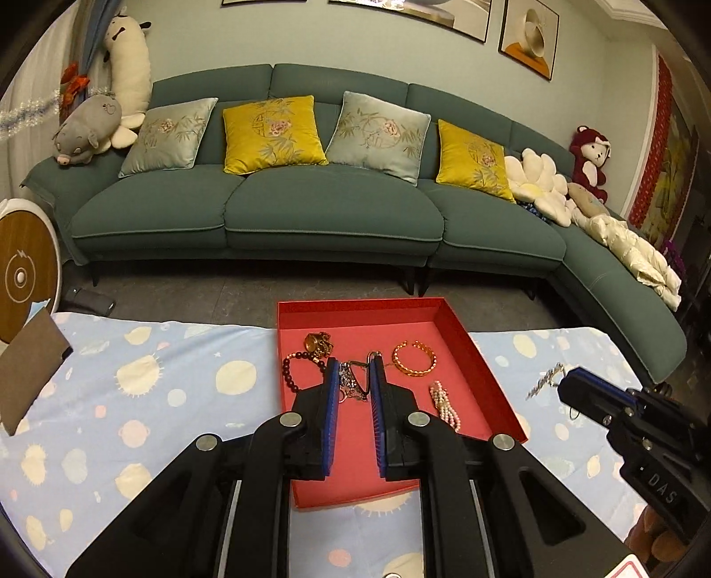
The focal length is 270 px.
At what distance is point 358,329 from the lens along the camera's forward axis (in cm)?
38.5

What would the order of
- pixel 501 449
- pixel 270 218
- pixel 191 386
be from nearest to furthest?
pixel 501 449
pixel 191 386
pixel 270 218

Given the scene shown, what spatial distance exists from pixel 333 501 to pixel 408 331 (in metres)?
0.26

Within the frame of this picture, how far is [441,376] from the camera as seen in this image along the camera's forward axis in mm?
342

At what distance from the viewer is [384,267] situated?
1236mm

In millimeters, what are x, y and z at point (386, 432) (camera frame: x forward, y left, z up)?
(73, -9, -39)

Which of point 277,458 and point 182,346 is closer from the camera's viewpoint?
point 277,458

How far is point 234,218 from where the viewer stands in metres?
0.73

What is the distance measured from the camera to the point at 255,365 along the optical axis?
12.23 inches

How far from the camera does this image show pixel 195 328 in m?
0.33

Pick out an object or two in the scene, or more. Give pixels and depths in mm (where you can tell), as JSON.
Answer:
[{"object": "silver dangling earring", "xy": [351, 383]}, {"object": "beaded bracelet", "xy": [296, 371]}, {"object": "red tray", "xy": [483, 364], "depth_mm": 308}]

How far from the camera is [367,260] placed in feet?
3.02

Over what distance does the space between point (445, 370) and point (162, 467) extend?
1.188ft

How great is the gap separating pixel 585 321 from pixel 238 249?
1413 mm

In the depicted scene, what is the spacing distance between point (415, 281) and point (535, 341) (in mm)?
739

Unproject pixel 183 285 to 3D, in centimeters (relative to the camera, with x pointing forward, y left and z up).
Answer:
(94.5, 69.5, 5.5)

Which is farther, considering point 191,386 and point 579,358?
point 579,358

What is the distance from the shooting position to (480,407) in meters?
0.31
